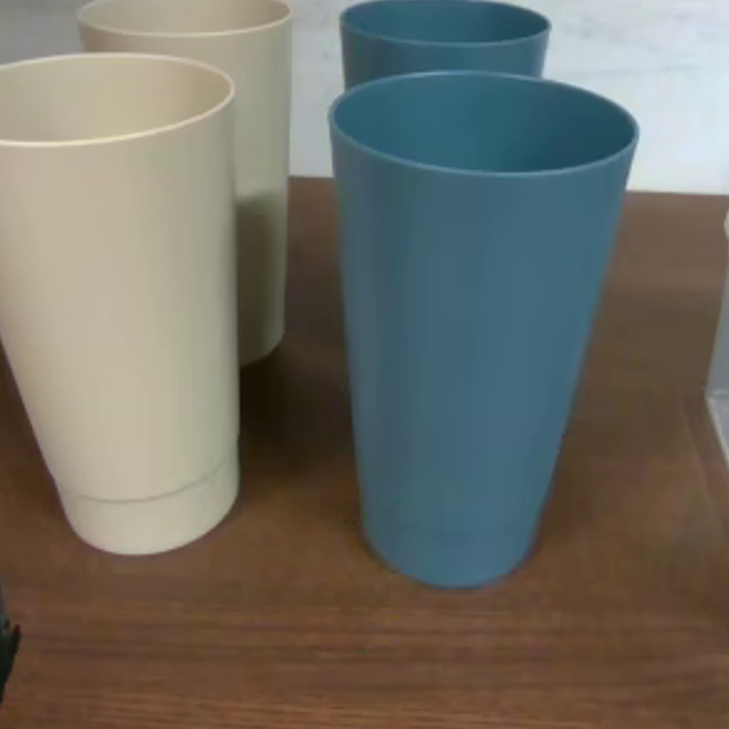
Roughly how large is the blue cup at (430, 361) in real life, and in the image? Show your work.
Physical size ≈ 17.8 cm
Endpoints: (385, 561), (495, 76)
Size in the image = sqrt((495 - 385)^2 + (561 - 76)^2) = 497 px
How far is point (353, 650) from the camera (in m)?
0.274
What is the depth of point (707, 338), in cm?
44.6
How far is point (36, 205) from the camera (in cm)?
21.8
